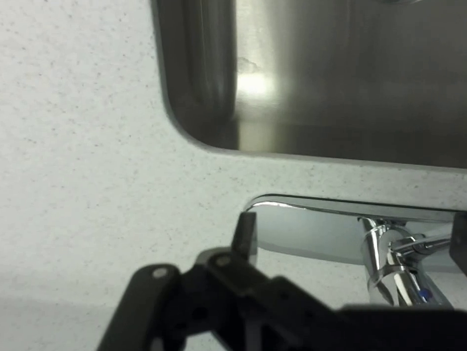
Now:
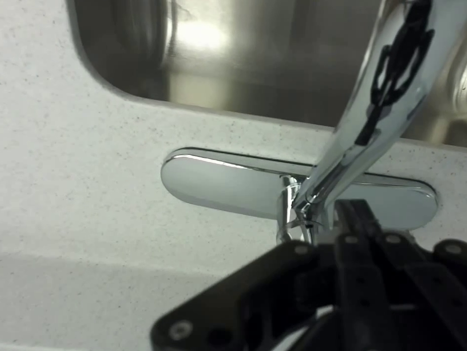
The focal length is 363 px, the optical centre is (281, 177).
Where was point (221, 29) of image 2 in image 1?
[284, 78]
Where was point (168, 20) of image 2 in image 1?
[238, 73]
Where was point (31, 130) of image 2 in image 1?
[121, 186]
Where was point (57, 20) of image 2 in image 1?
[150, 84]
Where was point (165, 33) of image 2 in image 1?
[235, 86]
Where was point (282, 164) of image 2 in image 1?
[363, 206]
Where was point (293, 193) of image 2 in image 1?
[378, 236]
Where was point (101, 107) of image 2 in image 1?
[186, 161]
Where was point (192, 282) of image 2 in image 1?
hidden
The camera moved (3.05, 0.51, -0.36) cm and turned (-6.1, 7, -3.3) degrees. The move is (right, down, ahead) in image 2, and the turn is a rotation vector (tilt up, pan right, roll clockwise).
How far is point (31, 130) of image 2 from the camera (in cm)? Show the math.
Same point in image 1: (121, 186)
Lens distortion: small
Corrected for the turn = (121, 186) rotated by (6.1, -7, 3.3) degrees = (65, 135)
Disparity in x = 65 - 31 = 34 px
Pixels from centre = 65 - 281 = -216 px
Depth = (focal length · move right - pixels from centre · move ahead) / disparity = (363 · 3.05 - (-216) · (-0.36)) / 34 = (1107.15 - 77.76) / 34 = 1029.39 / 34 = 30.3 cm
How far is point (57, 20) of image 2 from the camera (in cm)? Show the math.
Same point in image 1: (150, 84)
Lens distortion: small
Corrected for the turn = (150, 84) rotated by (6.1, -7, 3.3) degrees = (99, 26)
Disparity in x = 99 - 57 = 42 px
Pixels from centre = 99 - 281 = -182 px
Depth = (focal length · move right - pixels from centre · move ahead) / disparity = (363 · 3.05 - (-182) · (-0.36)) / 42 = (1107.15 - 65.52) / 42 = 1041.63 / 42 = 24.8 cm
